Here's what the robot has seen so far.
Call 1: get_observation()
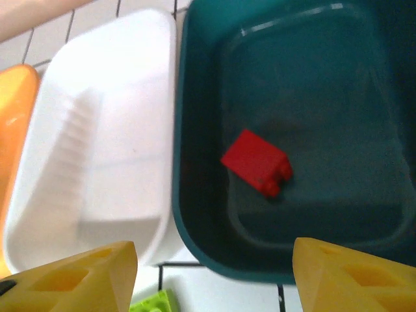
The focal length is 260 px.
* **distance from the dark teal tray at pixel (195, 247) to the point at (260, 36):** 8 inches
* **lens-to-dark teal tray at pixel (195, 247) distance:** 6 inches
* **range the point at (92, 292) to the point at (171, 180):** 4 inches
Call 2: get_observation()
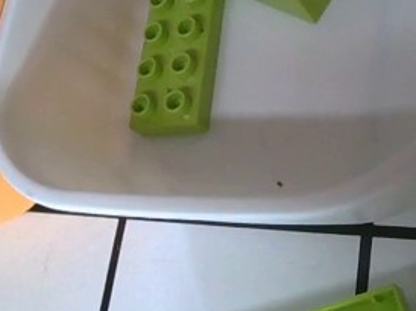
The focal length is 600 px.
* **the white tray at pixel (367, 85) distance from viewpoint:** 8 inches
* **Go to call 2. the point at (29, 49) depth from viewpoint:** 9 inches
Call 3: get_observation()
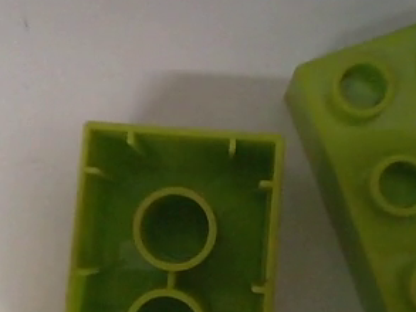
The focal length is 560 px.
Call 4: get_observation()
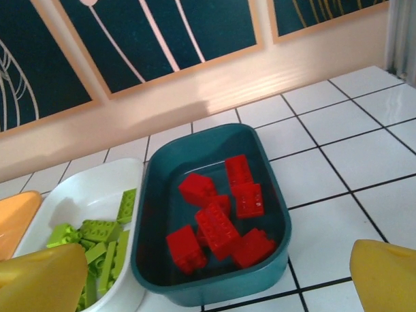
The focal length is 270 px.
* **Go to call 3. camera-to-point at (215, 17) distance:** 4 inches
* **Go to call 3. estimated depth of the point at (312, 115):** 4 inches
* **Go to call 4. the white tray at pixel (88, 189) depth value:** 18 inches
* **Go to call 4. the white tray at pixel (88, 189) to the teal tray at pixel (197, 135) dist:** 8 inches
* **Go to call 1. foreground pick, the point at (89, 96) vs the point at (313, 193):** the point at (313, 193)
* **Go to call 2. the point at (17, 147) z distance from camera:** 8 inches
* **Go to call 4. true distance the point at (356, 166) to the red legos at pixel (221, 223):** 8 inches
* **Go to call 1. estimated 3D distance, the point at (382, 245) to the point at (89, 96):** 13 inches
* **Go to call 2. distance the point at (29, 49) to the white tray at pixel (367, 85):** 5 inches
